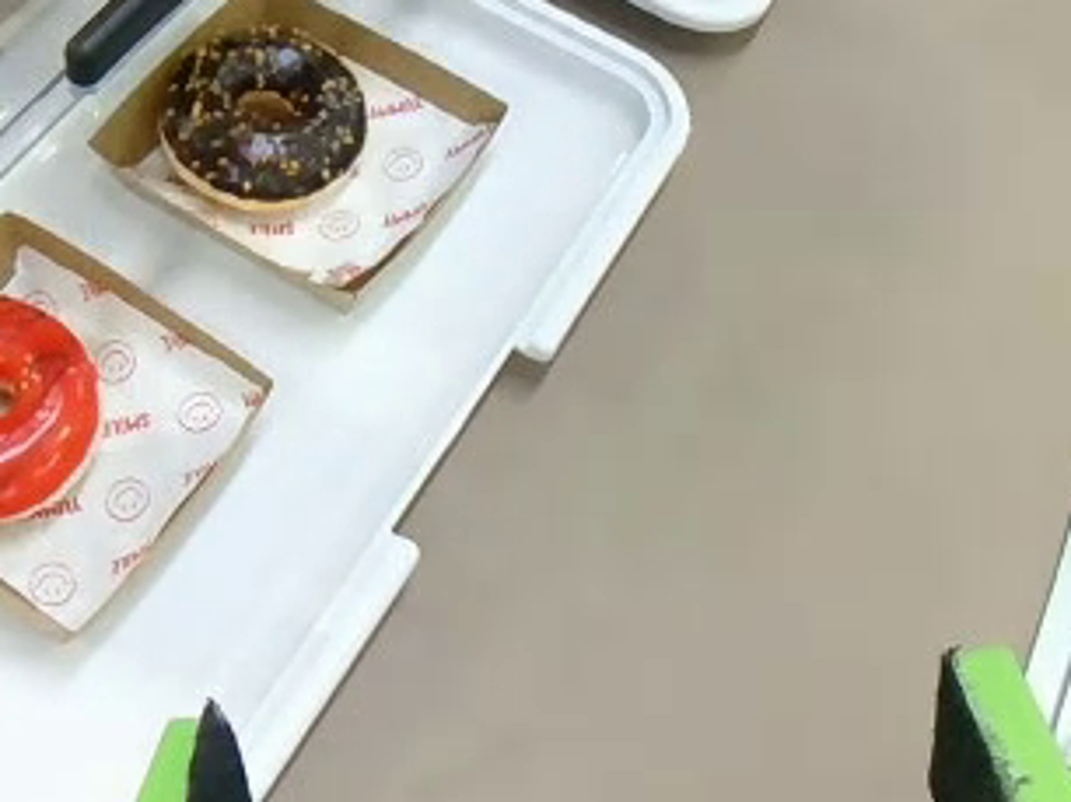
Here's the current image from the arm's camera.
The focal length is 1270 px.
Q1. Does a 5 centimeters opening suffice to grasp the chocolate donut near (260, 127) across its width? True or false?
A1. false

